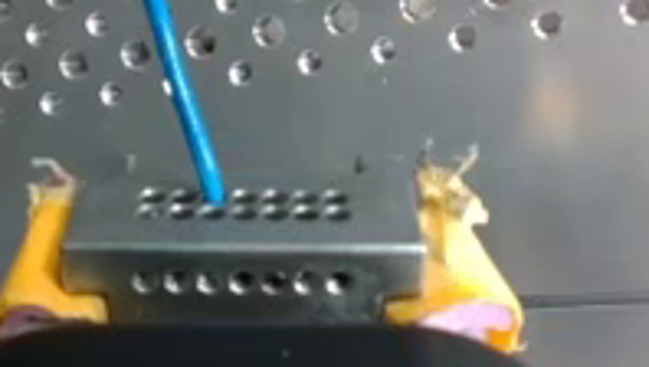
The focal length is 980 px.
In this photo, of the connector seen at x=237, y=237 and the point at x=562, y=204, the more distant one is the point at x=562, y=204.
The photo places the point at x=372, y=221 at a depth of 0.119 m.
The point at x=529, y=306 sits 0.259 m from the camera.
Along the camera's viewing axis, the point at x=208, y=352 is 0.085 m out.
Measured point to point, the point at x=529, y=306 and the connector seen at x=237, y=237 are 0.158 m apart.
The range from the camera to the point at x=185, y=8 is 0.262 m.
From the lens, the point at x=640, y=11 is about 0.237 m away.
